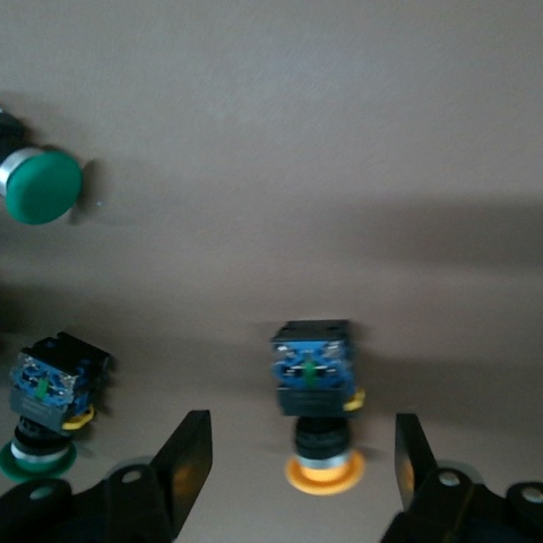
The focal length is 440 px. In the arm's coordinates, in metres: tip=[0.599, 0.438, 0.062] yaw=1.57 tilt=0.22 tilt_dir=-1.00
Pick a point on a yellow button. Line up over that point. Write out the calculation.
Yellow button: pixel (313, 391)
Where the gripper would land: (322, 390)
Offset right in the picture ≈ -0.004 m
Offset up in the picture ≈ -0.001 m
Picture right, in the arm's axes = (cos(yaw), sin(yaw)) = (cos(1.57), sin(1.57)) = (0.001, 1.000)
Picture up, in the arm's axes = (-sin(yaw), cos(yaw)) = (-1.000, 0.001)
Move = offset right × picture right + offset up × picture up = -0.004 × (0.001, 1.000) + (-0.001) × (-1.000, 0.001) = (0.001, -0.004) m
Target = tip + move = (0.599, 0.438) + (0.001, -0.004) = (0.600, 0.434) m
Length of the move = √(0.001² + (-0.004)²) = 0.004 m
Lined up to begin with (within 0.02 m)? 0.004 < 0.02, so yes
